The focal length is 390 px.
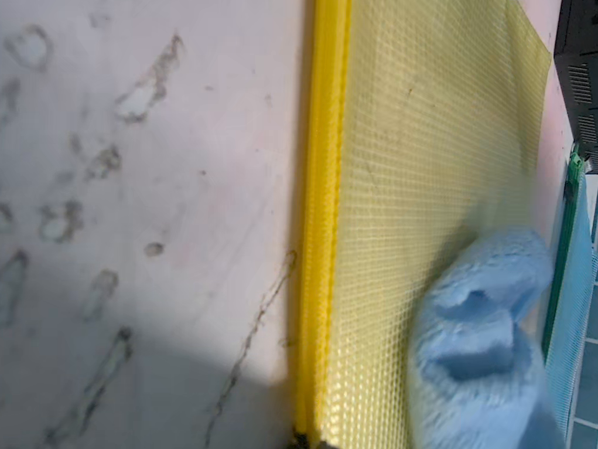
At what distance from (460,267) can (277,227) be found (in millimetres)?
72

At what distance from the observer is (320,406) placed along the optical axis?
0.093 metres

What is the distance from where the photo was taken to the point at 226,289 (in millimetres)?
77

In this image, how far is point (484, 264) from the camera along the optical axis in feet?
0.426

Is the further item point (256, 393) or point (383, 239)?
point (383, 239)

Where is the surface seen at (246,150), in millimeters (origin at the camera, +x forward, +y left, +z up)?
(77, 10, 13)

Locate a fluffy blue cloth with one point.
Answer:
(475, 365)

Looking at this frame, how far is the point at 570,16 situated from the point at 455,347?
275 mm

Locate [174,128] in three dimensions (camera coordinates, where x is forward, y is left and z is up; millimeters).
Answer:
(66, 21, 15)

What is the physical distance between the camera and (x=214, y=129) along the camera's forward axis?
7.2 cm

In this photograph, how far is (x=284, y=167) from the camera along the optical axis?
0.277 feet

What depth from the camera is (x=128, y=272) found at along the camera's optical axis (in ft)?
0.207

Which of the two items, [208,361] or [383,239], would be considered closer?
[208,361]

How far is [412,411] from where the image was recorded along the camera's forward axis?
0.404 feet

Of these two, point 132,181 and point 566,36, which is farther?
point 566,36

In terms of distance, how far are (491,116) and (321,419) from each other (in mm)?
137

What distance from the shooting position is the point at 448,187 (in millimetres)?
136

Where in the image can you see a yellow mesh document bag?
(415, 123)

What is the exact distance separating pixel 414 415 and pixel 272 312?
0.068 meters
